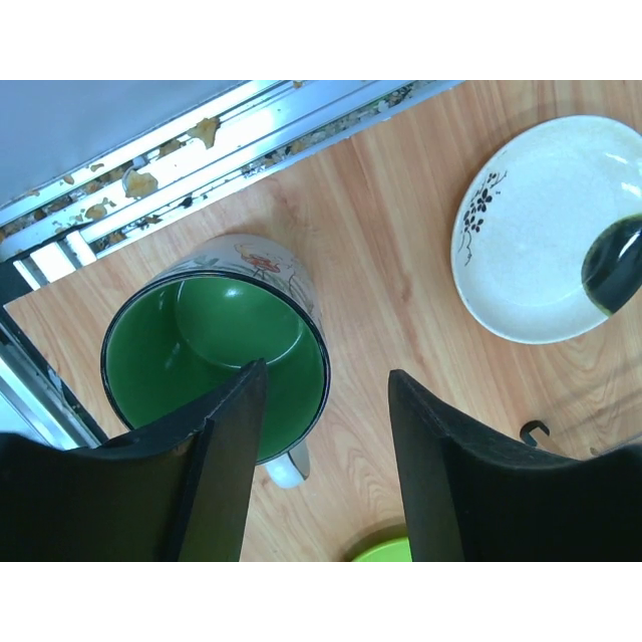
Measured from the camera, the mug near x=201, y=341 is 0.277 metres away.
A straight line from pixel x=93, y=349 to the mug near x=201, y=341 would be 0.082 metres long.
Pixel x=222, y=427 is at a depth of 0.089 metres.
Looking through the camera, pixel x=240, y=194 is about 0.255 metres away.
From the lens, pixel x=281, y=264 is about 0.209 metres away.
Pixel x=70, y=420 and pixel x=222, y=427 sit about 0.282 metres from each other.
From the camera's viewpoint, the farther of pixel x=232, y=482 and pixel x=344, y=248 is pixel x=344, y=248.
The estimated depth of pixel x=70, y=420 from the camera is 0.303 metres.
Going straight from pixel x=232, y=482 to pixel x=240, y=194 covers 0.202 metres.
